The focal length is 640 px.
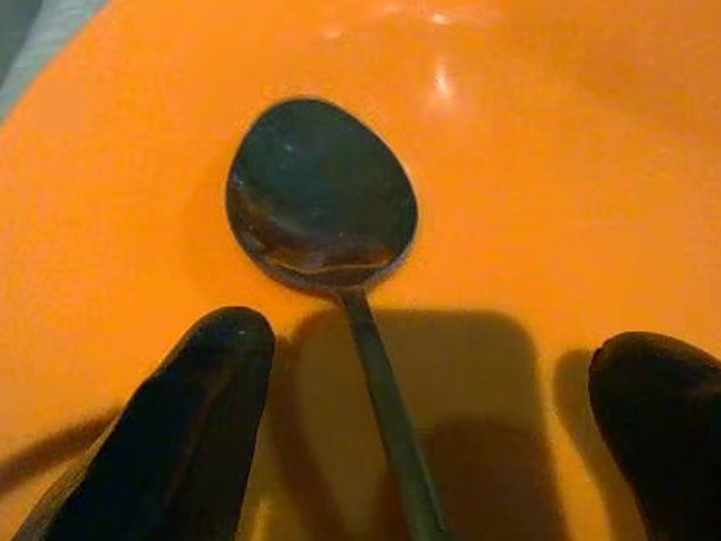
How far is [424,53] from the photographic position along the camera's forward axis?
0.18 meters

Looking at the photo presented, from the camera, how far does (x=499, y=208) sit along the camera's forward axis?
0.15 m

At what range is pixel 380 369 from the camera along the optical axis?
110mm

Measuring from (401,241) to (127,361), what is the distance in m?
0.06

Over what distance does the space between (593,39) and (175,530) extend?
159 mm

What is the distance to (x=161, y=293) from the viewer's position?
0.432 feet

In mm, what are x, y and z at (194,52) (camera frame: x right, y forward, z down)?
(-41, 164, -54)

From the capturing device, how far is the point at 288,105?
0.15 metres

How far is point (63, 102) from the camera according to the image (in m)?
0.15

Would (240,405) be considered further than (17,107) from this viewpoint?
No

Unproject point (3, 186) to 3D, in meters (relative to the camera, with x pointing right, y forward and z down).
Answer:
(-0.072, 0.132, -0.017)

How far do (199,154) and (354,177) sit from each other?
0.04 meters

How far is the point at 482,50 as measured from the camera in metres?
0.17

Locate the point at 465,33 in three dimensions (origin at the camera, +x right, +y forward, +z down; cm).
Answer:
(2.9, 17.8, -6.5)

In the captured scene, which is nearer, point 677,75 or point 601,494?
point 601,494

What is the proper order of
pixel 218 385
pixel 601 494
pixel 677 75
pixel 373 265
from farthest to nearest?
pixel 677 75, pixel 373 265, pixel 601 494, pixel 218 385

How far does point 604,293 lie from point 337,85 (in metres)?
0.09

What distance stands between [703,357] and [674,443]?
0.01 meters

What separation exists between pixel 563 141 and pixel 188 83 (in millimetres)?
93

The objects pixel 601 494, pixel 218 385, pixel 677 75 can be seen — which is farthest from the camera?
pixel 677 75

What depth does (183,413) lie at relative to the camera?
0.07 meters

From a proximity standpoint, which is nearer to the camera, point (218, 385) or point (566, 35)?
point (218, 385)

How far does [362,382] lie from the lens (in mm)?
117
